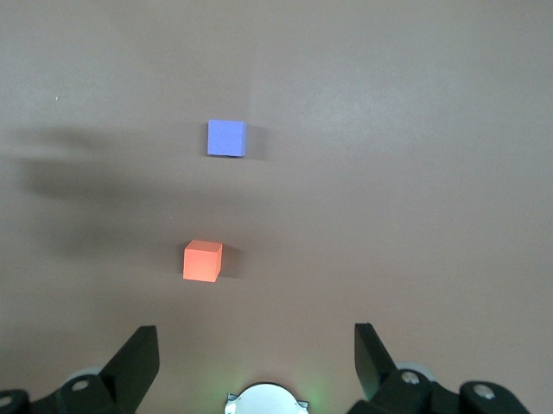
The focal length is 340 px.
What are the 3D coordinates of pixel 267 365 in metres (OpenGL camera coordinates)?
(-0.025, -0.347, -0.734)

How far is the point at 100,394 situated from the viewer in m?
0.099

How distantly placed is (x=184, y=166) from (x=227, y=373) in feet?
1.526

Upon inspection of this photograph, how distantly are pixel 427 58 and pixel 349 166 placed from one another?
237 mm

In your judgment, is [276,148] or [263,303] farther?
[263,303]

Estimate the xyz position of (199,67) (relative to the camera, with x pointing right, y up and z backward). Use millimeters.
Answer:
(-147, 261, -616)

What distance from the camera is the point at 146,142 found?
0.646 meters

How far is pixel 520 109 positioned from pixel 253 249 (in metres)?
0.571

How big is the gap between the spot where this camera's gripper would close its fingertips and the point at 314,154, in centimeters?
51.1

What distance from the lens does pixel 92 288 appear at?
2.329 feet

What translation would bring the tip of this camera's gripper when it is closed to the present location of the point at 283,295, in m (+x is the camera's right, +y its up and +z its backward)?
(0.022, -0.123, -0.536)

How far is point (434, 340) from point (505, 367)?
173 mm

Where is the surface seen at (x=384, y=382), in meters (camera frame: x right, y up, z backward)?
(0.034, -0.056, -0.107)

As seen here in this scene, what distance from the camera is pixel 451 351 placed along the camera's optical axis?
71.5cm

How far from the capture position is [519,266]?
67.3cm

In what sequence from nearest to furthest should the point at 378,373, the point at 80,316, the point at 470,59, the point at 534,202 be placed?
1. the point at 378,373
2. the point at 470,59
3. the point at 534,202
4. the point at 80,316

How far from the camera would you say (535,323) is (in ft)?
2.286

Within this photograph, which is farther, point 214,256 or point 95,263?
point 95,263

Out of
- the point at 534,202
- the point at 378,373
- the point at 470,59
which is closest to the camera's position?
the point at 378,373

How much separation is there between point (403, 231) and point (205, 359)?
1.666ft

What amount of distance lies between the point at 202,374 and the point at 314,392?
0.255 metres

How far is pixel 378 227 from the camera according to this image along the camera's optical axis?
665 mm

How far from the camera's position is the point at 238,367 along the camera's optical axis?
73.8 cm

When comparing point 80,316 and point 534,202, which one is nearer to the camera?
point 534,202

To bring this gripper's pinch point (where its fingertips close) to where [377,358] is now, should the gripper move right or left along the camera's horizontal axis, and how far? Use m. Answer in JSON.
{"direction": "right", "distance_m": 0.046}

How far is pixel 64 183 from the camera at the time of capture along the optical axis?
666 millimetres

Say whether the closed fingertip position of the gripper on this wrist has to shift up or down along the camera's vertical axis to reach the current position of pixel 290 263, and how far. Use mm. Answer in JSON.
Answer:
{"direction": "down", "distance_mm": 53}
